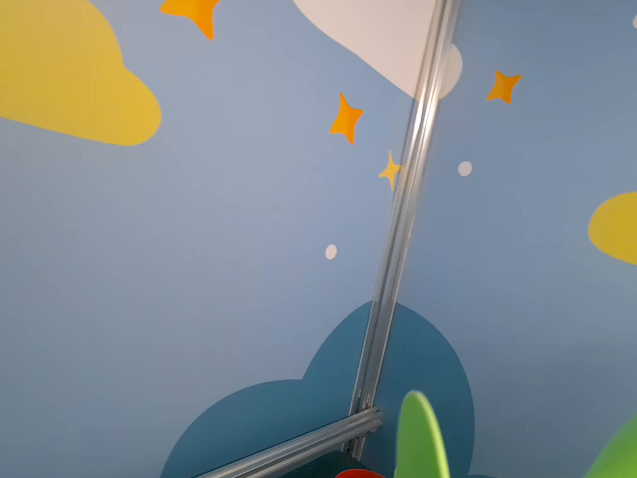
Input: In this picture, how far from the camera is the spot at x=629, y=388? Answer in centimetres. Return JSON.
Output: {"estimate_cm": 53.1}
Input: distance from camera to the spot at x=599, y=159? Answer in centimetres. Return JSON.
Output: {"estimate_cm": 59.7}
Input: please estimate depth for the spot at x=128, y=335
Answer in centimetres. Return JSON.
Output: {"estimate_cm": 51.8}
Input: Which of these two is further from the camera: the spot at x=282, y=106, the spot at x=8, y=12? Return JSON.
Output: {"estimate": "spot at x=282, y=106"}
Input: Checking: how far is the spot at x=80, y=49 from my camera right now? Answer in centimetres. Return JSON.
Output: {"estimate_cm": 44.7}
